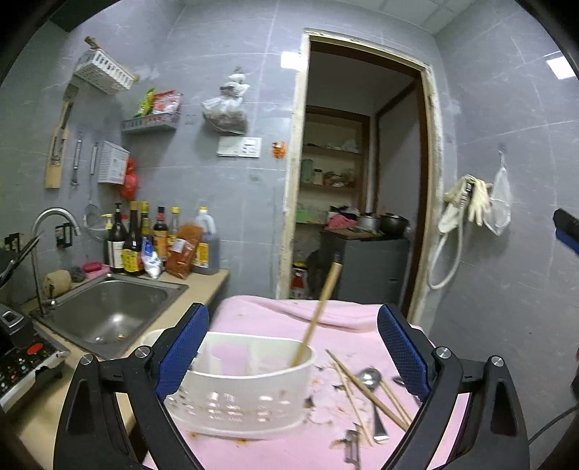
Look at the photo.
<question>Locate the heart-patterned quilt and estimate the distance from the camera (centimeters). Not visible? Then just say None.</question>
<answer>None</answer>
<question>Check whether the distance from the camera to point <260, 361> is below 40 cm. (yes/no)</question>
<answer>yes</answer>
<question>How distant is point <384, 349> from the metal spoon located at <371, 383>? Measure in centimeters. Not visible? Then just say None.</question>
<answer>12.7 cm</answer>
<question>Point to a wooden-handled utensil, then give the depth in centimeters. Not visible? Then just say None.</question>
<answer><318, 311>, 22.9 cm</answer>
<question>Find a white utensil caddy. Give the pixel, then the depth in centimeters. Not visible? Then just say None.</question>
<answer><246, 390>, 17.4 cm</answer>
